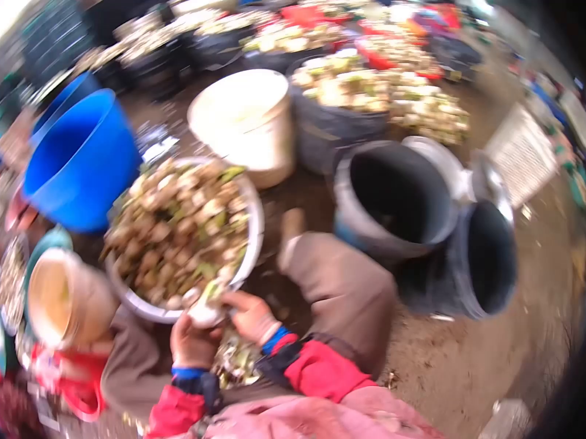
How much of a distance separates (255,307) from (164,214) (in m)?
0.415

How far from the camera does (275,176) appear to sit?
2.663 feet

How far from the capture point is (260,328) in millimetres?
380

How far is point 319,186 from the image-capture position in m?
0.904

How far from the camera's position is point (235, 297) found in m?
0.404

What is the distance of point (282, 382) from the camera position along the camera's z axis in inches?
13.58

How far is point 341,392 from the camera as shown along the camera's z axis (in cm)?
27.5

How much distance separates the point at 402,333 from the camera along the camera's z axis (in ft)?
2.178

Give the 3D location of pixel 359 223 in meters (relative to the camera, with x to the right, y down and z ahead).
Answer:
(0.147, 0.008, 0.482)

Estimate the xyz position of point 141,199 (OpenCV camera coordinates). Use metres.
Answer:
(-0.444, -0.058, 0.551)

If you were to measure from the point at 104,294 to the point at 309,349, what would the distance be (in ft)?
1.876

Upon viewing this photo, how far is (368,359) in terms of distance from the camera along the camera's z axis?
0.322 metres

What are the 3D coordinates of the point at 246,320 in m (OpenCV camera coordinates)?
(-0.082, 0.189, 0.382)

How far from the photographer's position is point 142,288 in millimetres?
572
